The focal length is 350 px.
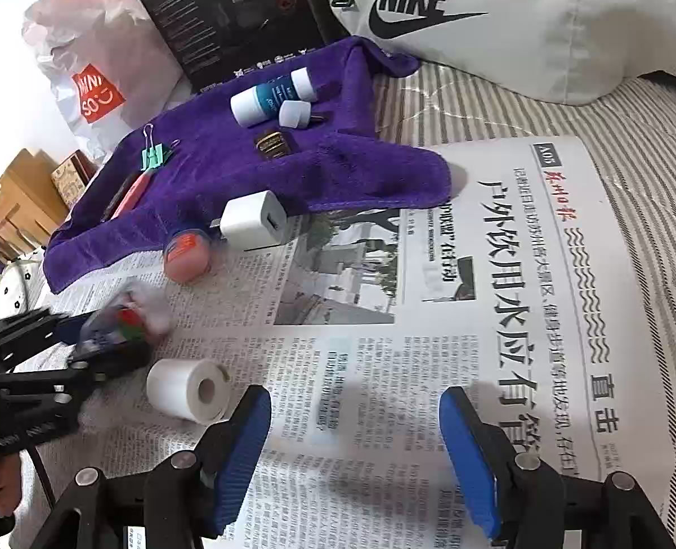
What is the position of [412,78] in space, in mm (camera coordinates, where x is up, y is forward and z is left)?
(186, 283, -67)

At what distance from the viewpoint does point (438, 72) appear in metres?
0.278

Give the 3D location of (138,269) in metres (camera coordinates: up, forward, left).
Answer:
(0.007, 0.247, 0.161)

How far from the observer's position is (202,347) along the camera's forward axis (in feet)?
0.579

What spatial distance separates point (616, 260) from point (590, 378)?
0.204ft

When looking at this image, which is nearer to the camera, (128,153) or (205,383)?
(205,383)

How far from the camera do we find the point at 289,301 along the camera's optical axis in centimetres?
17.5

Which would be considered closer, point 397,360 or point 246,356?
point 397,360

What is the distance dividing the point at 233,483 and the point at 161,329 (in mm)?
137

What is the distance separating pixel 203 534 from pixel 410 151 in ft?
0.578

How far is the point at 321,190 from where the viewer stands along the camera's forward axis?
191 millimetres

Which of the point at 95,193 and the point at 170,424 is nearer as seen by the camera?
the point at 170,424

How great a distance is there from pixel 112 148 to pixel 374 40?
0.426 meters

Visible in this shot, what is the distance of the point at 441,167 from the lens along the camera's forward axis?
166mm

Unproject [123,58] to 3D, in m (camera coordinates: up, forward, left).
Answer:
(0.298, 0.334, 0.291)

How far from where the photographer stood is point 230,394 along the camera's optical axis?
0.152 metres

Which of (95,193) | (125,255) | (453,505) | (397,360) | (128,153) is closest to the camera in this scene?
(453,505)

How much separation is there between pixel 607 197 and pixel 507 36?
14.4 cm

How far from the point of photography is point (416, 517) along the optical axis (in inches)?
3.83

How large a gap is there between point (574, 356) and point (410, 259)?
8.8 centimetres

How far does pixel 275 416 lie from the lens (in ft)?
0.454

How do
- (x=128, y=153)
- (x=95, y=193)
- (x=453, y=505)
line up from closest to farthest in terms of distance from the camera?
(x=453, y=505), (x=95, y=193), (x=128, y=153)

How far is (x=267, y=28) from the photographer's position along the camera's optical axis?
13.89 inches
